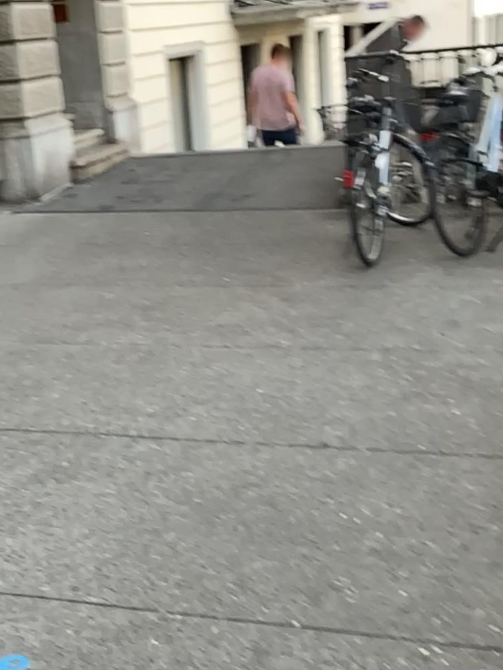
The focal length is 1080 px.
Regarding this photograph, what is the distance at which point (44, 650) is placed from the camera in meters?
2.57

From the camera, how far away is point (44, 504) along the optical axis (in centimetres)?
339

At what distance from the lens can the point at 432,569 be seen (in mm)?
2898

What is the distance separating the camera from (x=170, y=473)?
11.7 feet

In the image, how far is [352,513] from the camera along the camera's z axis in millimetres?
3236

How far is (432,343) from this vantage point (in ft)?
15.6

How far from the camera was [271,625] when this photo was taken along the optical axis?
2.66m

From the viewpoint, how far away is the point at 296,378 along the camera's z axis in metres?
4.41

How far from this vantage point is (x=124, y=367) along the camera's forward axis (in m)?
4.66
